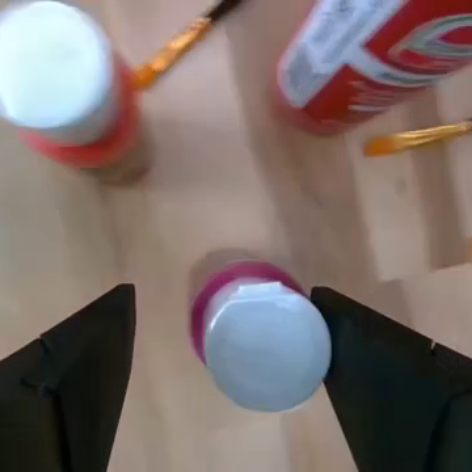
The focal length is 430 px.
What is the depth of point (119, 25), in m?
0.185
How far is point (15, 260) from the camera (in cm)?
18.5
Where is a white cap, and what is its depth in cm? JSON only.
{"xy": [268, 334], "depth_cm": 9.0}
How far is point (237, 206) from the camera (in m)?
0.187
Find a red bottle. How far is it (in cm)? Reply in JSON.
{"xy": [373, 50], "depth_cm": 10.8}
